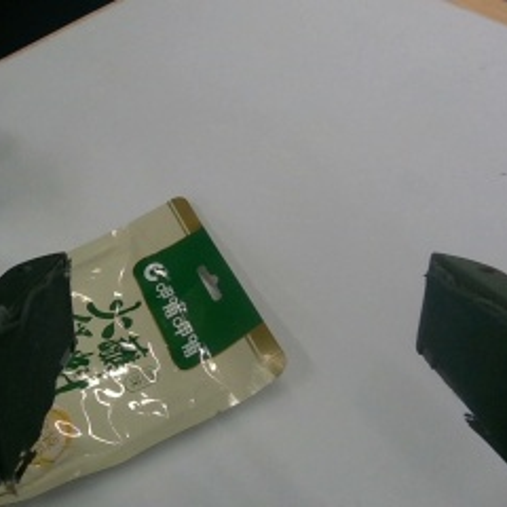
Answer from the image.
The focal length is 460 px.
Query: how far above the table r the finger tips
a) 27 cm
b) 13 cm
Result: b) 13 cm
